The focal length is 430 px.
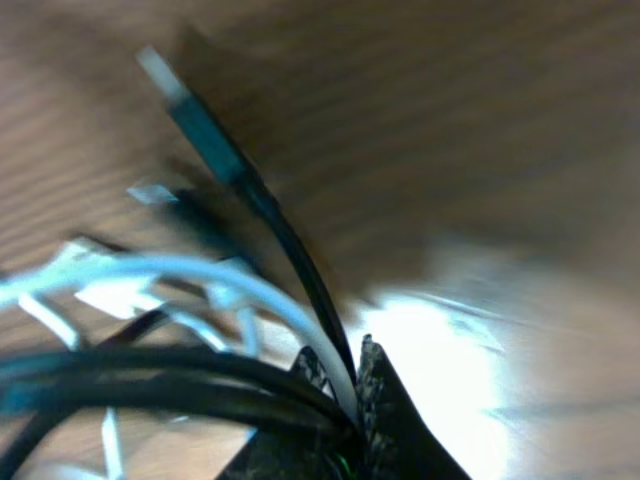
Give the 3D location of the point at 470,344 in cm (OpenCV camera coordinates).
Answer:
(4.0, 2.8, 11.5)

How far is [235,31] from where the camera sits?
102 mm

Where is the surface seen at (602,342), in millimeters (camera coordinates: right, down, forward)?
(73, 26, 109)

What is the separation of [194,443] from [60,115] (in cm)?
10.6

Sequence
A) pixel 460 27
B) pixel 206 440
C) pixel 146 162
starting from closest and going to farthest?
pixel 460 27 → pixel 146 162 → pixel 206 440

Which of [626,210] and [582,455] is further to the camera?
[582,455]

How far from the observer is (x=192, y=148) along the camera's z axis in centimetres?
11.2

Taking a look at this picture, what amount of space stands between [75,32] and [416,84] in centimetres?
8.5

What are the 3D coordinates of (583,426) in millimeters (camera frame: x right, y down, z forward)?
(73, 51, 116)

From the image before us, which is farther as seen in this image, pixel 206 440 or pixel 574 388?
pixel 206 440

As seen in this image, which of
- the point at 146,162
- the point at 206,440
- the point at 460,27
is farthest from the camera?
the point at 206,440

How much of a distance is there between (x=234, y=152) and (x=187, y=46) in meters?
0.03

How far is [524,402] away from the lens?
117 mm

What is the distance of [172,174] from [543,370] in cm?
11.2

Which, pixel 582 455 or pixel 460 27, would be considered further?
pixel 582 455

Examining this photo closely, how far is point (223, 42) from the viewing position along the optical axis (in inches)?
4.06

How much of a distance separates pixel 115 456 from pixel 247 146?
0.12 meters

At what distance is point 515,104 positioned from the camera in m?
0.10

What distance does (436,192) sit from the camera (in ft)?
0.34

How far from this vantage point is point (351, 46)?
99 mm

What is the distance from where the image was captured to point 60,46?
0.11m

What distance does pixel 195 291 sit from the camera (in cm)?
12.1
